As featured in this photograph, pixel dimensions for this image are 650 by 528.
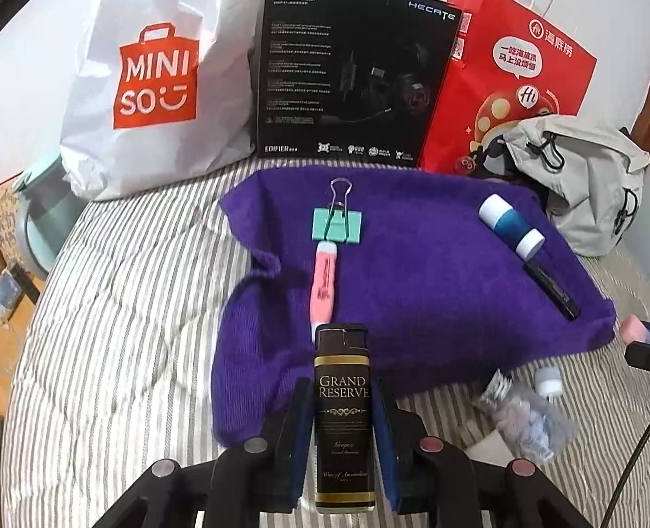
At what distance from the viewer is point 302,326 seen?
0.21m

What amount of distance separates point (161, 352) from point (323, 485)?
0.500 feet

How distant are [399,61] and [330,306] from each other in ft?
0.93

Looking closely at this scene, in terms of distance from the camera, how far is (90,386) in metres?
0.16

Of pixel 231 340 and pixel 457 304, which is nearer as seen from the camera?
pixel 231 340

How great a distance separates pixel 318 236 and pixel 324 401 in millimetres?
171

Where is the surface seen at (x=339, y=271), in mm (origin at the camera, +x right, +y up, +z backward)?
(12, -6, -243)

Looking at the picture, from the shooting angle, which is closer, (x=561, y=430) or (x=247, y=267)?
(x=561, y=430)

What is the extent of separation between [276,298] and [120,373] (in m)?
0.13

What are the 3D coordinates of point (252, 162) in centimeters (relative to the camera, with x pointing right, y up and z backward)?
(-9.0, 12.9, -36.3)

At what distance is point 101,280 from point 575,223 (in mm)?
542

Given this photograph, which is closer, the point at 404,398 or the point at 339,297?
the point at 404,398

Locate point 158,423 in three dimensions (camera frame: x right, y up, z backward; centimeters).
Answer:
(-10.8, -9.6, -15.3)

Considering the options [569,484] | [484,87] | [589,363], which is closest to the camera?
[569,484]

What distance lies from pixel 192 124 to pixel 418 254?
0.826 ft

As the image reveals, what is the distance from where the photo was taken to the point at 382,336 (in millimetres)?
206

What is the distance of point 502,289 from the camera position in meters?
0.25

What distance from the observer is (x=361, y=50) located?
0.900 ft

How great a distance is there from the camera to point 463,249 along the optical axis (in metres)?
0.28

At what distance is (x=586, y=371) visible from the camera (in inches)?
7.77

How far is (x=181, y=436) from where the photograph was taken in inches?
5.92

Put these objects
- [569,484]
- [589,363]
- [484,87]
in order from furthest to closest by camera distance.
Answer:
[484,87] → [589,363] → [569,484]

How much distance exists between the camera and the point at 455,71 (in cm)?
28.3
